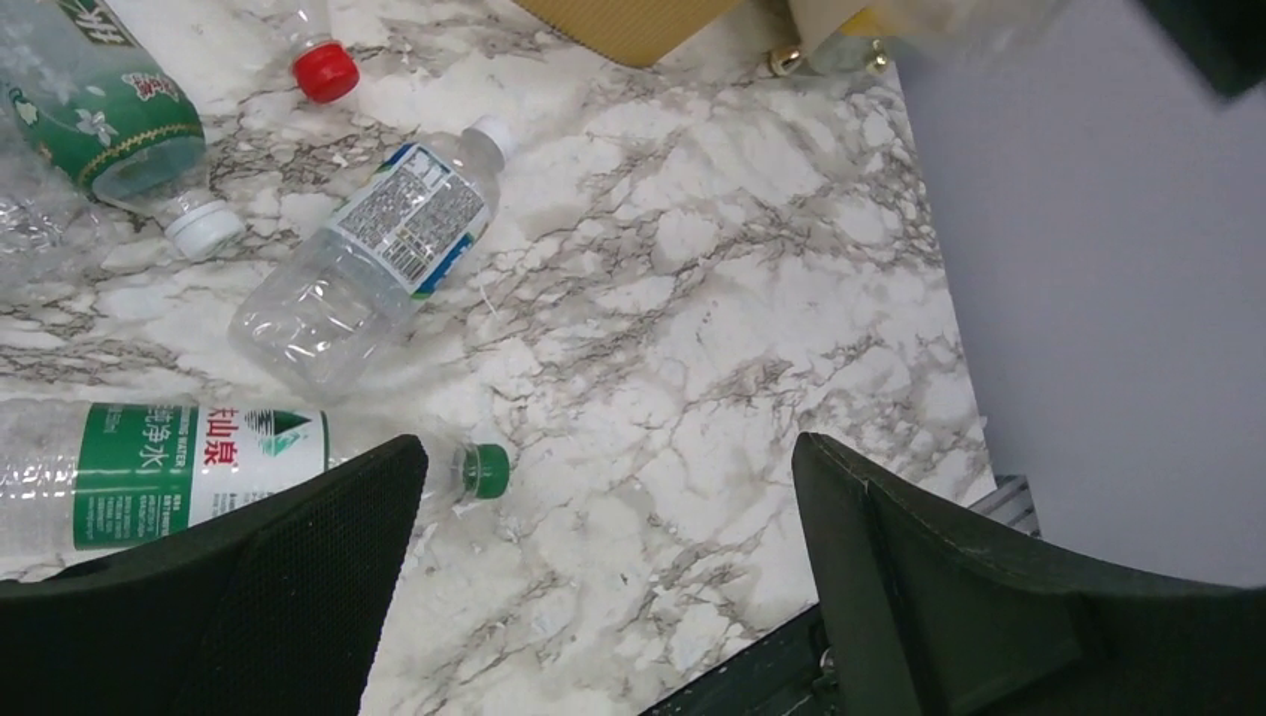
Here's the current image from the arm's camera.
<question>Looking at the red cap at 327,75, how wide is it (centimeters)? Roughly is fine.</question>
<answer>3 cm.</answer>
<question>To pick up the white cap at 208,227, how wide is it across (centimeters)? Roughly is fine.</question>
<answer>3 cm.</answer>
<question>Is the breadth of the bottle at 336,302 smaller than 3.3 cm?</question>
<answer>No.</answer>
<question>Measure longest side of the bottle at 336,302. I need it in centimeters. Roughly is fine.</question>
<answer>19 cm.</answer>
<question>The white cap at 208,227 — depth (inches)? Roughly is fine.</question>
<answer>12 in.</answer>
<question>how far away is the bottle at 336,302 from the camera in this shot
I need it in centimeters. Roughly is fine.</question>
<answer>31 cm.</answer>
